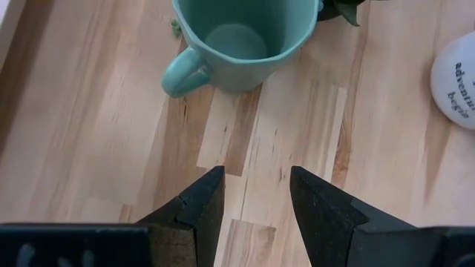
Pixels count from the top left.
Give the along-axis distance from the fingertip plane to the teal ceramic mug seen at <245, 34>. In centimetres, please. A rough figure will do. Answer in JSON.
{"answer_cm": 16}
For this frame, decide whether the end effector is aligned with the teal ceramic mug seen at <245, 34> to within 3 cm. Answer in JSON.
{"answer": false}
